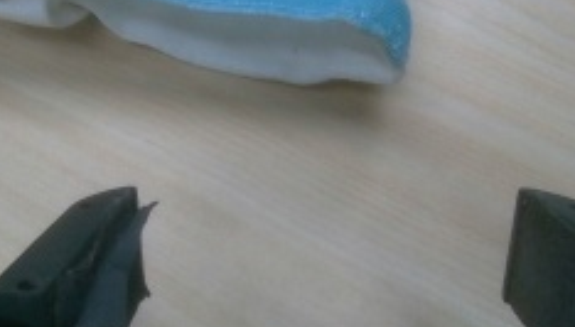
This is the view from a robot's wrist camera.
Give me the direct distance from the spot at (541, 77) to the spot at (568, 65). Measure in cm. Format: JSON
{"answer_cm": 1.2}

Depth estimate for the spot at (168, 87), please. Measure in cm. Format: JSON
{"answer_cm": 18.5}

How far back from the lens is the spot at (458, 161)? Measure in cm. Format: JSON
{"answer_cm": 17.4}

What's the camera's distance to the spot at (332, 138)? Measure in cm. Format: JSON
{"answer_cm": 17.7}

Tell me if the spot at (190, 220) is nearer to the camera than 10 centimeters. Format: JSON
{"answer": false}

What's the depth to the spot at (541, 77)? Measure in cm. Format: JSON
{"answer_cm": 18.8}

